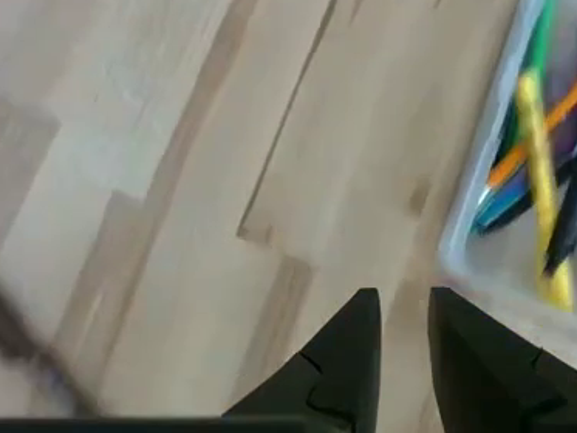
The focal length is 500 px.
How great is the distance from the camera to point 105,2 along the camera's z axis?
244 millimetres

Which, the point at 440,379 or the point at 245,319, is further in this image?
the point at 245,319

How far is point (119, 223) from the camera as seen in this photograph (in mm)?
236

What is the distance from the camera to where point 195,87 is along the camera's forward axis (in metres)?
0.248

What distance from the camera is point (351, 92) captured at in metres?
0.263

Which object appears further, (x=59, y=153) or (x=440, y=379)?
(x=59, y=153)

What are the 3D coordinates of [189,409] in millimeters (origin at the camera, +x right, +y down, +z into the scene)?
(-43, 87, 233)

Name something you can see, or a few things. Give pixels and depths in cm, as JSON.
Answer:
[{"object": "yellow pencil", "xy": [540, 186], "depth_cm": 25.2}]

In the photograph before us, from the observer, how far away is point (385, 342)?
9.99 inches

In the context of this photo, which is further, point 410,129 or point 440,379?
point 410,129

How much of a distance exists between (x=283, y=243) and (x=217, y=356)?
6.1cm

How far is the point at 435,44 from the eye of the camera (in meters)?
0.276

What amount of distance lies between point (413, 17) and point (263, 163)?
0.390 feet

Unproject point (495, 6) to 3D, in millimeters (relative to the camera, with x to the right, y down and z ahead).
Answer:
(123, -124, 286)

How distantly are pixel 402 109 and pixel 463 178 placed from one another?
5.1cm

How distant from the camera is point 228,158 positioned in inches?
9.75

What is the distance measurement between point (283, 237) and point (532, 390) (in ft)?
0.630

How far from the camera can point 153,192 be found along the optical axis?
24.0 cm
